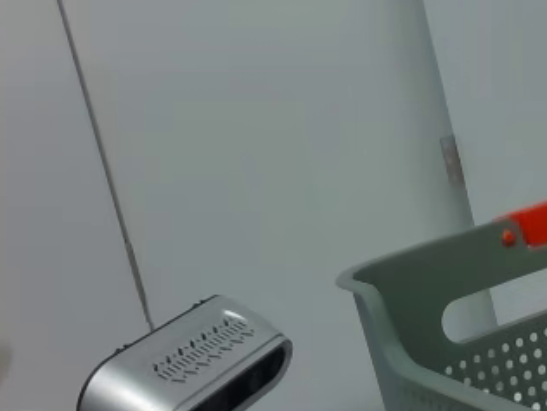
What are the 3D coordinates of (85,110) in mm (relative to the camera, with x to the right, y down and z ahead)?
(-148, -75, 841)

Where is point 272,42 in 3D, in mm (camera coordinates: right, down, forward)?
(-1, -137, 882)

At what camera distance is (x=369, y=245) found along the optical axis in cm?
92.1

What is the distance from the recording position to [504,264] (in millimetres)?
621

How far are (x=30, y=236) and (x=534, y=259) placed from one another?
15.85 inches

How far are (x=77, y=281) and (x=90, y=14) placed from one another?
21.0 centimetres

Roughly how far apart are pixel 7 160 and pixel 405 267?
36.7 cm

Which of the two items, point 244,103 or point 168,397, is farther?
point 244,103

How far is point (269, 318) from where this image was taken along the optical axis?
89.9 cm

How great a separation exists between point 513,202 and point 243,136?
0.761ft

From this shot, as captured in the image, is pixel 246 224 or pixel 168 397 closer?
pixel 168 397

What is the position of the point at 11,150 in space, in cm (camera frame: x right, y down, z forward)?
(-20.0, -4.3, 82.5)

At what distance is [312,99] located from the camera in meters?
0.896

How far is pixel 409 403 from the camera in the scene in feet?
1.693

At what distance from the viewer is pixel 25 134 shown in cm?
82.7

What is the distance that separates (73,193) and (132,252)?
6.7 cm

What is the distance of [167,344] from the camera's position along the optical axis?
476 millimetres

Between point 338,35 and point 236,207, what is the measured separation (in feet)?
0.563

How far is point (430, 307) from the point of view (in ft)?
1.977

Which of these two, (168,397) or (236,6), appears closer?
(168,397)

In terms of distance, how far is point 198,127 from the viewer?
869 mm
